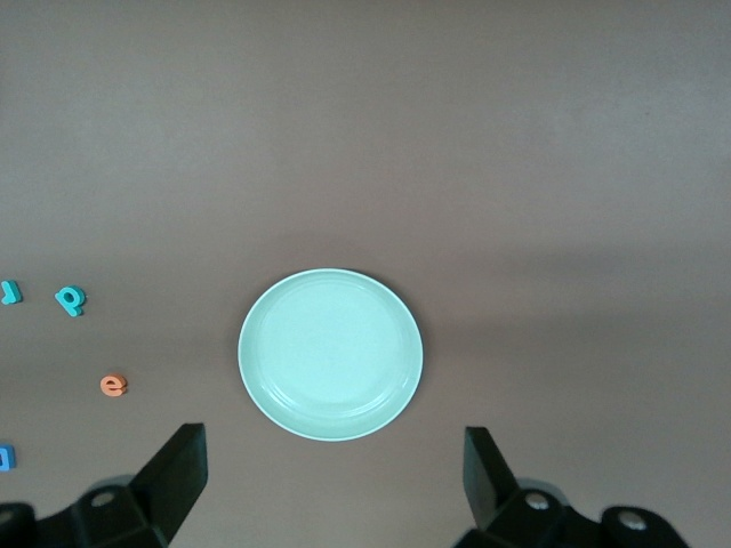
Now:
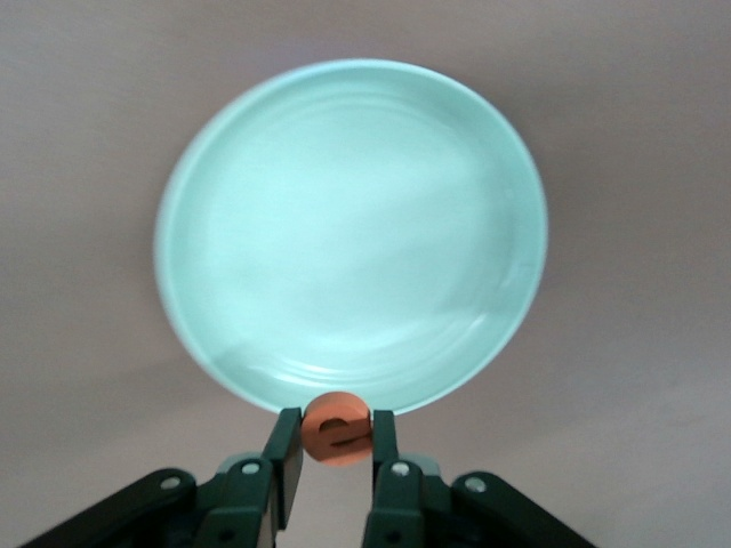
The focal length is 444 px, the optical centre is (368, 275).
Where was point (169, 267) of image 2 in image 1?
[243, 331]
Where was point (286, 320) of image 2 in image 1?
[288, 372]
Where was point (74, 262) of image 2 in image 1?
[202, 317]
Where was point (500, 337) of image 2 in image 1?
[394, 413]
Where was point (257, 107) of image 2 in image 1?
[301, 275]
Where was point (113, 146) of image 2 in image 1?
[238, 274]
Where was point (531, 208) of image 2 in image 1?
[417, 349]
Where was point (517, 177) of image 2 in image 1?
[412, 333]
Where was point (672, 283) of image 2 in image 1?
[507, 414]
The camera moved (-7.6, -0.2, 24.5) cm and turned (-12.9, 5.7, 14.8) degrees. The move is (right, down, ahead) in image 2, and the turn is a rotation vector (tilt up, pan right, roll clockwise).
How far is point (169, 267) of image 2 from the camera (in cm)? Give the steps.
Match in image 1: (243, 331)
Lens distortion: small
Without the rotation = (243, 331) rotated by (12.9, -5.7, -14.8) degrees = (202, 268)
Parallax in x = 202 - 169 = 33 px
Pixels from centre = 202 - 368 = -166 px
Depth = (focal length * move right - pixels from centre * move ahead) / parallax = (444 * (-7.6) - (-166) * 24.5) / 33 = (-3374.4 - (-4067)) / 33 = 692.6 / 33 = 21.0 cm
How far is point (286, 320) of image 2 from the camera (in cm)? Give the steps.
Match in image 1: (288, 372)
Lens distortion: small
Without the rotation = (288, 372) rotated by (12.9, -5.7, -14.8) degrees = (259, 295)
Parallax in x = 259 - 286 = -27 px
Pixels from centre = 259 - 368 = -109 px
Depth = (focal length * move right - pixels from centre * move ahead) / parallax = (444 * (-7.6) - (-109) * 24.5) / (-27) = (-3374.4 - (-2670.5)) / (-27) = -703.9 / (-27) = 26.1 cm
